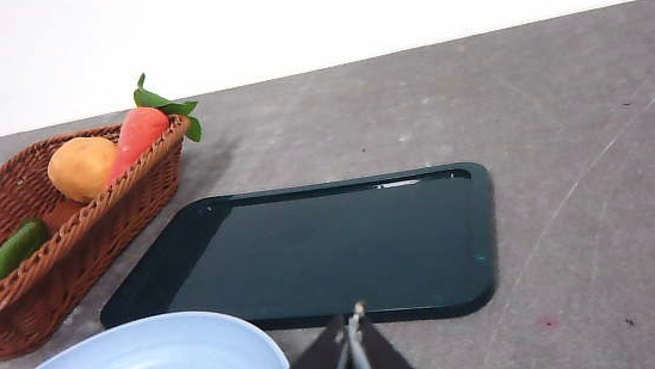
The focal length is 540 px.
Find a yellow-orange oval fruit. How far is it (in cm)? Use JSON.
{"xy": [81, 163], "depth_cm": 48.5}
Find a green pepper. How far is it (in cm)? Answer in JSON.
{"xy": [25, 240], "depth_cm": 43.0}
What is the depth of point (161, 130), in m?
0.491
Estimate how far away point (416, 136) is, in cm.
49.2
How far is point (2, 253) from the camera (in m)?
0.407
